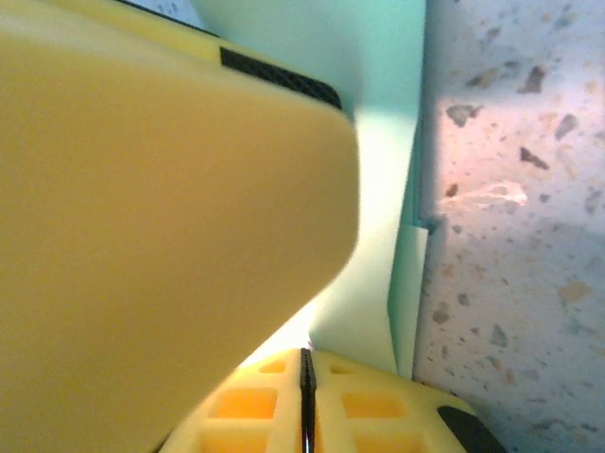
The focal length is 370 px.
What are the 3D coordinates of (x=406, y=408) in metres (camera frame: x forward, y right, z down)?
(0.062, 0.017, 0.030)

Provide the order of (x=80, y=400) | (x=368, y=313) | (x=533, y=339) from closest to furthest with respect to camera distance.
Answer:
(x=80, y=400) → (x=533, y=339) → (x=368, y=313)

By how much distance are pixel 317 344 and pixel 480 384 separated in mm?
39

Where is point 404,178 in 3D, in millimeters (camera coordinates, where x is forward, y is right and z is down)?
(64, 17, -9)

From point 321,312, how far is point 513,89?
0.06 metres

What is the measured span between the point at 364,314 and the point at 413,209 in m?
0.03

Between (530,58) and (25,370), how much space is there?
2.37 inches

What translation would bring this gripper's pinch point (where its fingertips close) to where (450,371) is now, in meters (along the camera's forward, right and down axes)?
(-0.025, 0.026, -0.008)

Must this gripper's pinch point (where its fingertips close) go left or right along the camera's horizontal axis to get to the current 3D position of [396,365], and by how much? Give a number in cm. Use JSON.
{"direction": "right", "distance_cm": 1.8}

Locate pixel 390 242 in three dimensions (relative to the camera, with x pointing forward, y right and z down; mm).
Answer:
(69, 16, 2)

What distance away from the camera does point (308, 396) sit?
0.07 metres

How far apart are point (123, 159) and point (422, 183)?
0.05 m

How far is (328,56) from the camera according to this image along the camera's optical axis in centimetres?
6.8

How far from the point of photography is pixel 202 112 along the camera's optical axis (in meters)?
0.02

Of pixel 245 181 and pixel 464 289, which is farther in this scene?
pixel 464 289

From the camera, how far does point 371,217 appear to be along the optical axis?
7.0cm

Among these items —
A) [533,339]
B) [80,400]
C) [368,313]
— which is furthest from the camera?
[368,313]

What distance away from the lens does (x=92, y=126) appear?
17mm

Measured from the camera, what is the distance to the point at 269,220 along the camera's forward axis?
2.6 centimetres

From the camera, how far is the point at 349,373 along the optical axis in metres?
0.07

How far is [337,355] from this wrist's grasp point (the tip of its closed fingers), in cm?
1.3

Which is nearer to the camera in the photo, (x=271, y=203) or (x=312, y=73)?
(x=271, y=203)

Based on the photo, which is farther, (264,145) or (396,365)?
(396,365)

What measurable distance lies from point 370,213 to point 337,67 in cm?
2.8

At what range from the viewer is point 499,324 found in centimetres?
6.0

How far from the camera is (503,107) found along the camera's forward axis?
51 millimetres
